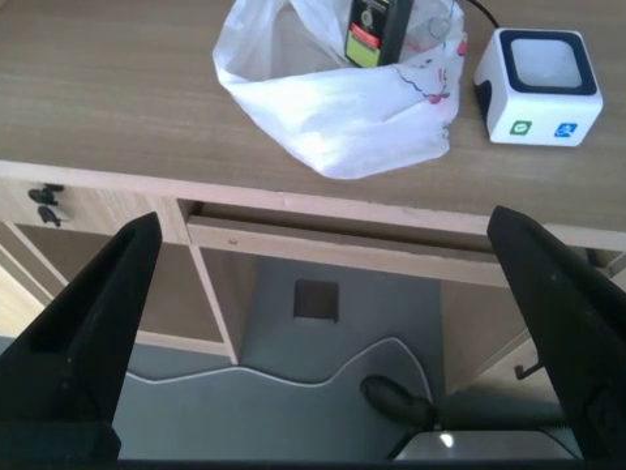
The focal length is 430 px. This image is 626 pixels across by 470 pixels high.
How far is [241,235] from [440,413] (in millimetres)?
721

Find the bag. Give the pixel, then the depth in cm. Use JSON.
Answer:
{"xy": [337, 90], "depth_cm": 37.5}

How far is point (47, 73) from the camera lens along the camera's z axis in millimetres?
502

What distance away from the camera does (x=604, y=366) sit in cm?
8.6

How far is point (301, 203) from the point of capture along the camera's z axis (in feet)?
1.40

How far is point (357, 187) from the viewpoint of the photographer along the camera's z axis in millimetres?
428

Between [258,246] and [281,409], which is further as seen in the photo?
[281,409]

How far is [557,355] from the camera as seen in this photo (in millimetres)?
101

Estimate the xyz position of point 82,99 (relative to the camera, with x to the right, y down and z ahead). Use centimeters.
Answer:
(-26.2, -15.4, 47.8)

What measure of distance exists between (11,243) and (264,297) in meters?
0.61

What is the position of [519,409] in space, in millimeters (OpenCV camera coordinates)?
(468, 396, 999)

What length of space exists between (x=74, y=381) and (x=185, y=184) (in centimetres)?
36.2

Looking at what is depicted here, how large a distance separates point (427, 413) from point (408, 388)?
0.07 meters

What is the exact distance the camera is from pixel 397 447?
3.093 feet

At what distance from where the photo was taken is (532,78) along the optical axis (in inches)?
17.53

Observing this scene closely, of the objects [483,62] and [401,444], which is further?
[401,444]

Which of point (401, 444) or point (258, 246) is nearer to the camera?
point (258, 246)

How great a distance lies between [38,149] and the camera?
43.2cm
